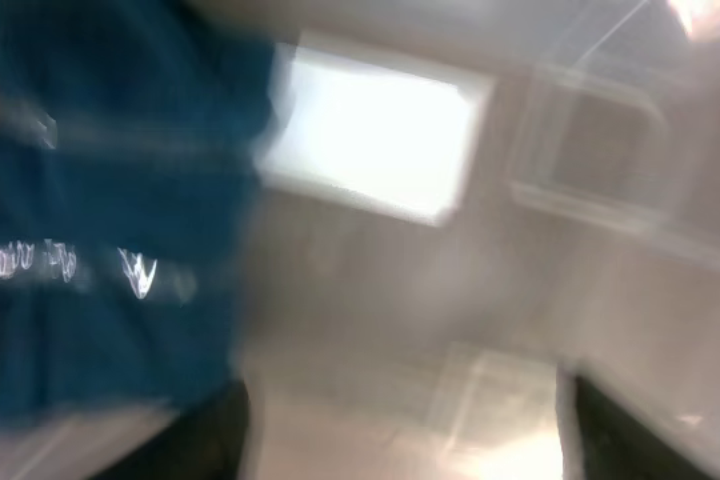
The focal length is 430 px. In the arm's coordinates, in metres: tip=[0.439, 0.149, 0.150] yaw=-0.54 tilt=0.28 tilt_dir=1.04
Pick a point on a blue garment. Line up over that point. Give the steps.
Blue garment: pixel (110, 164)
Where the gripper would land: (392, 254)
Gap right in the picture ≈ -0.126 m
Gap up in the picture ≈ 0.053 m
Picture right, in the arm's axes = (cos(yaw), sin(yaw)) = (cos(-0.54), sin(-0.54)) = (0.858, -0.514)
Picture up, in the arm's axes = (-sin(yaw), cos(yaw)) = (0.514, 0.858)
Move = gap right × picture right + gap up × picture up = -0.126 × (0.858, -0.514) + 0.053 × (0.514, 0.858) = (-0.081, 0.110) m
Goal = tip + move = (0.439, 0.149) + (-0.081, 0.110) = (0.358, 0.259) m
Length of the move = √((-0.081)² + 0.110²) = 0.137 m
Lined up already (within 0.02 m)? 0.137 ≥ 0.02, so no
